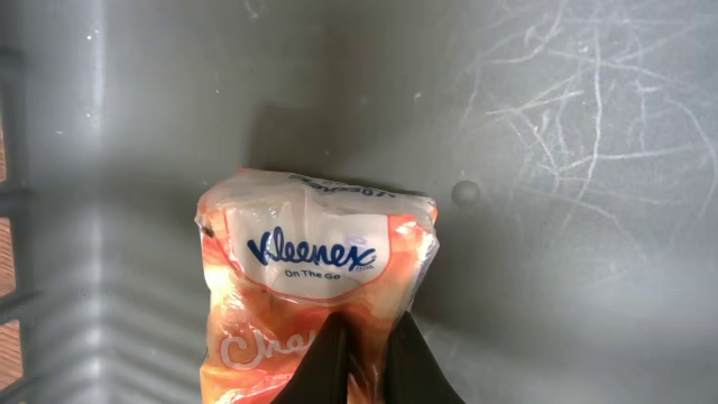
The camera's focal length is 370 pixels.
Tell which is farther away: pixel (346, 233) or pixel (98, 82). pixel (98, 82)
How far are pixel (508, 110) and pixel (346, 233) from each other? In cm, please. Number only. 4.8
Pixel (508, 110) closer than 10cm to the lens? (yes/no) Yes
